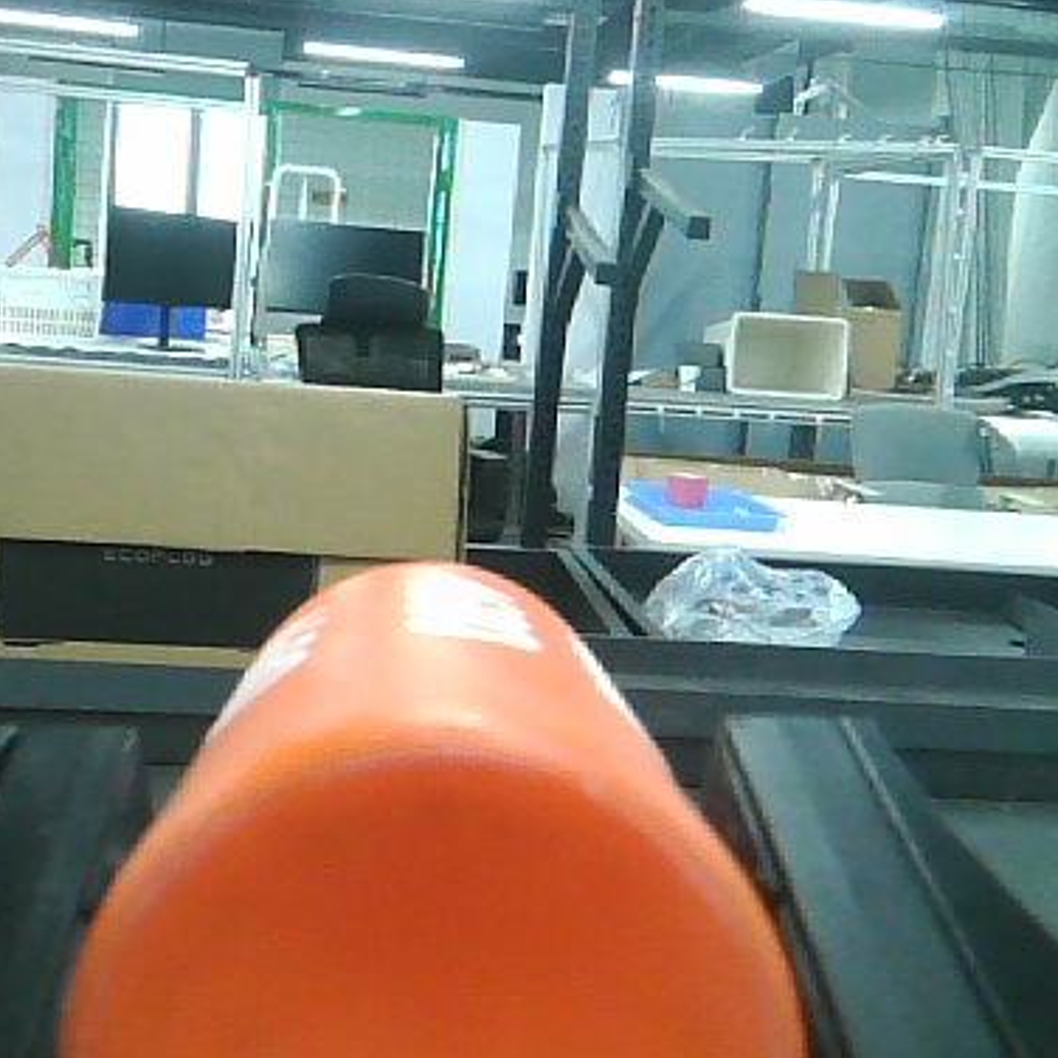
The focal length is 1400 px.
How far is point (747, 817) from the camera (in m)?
0.095
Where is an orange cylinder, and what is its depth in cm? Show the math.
Position in the image: (437, 927)
Edge pixels: (130, 856), (733, 856)
Size in the image = 733 − 130 = 603 px
Real size ≈ 3.6 cm
Distance from the camera = focal length × real size ÷ size in the image = 1400 × 3.6 ÷ 603 = 8.4 cm
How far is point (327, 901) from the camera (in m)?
0.082
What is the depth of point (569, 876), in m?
0.082
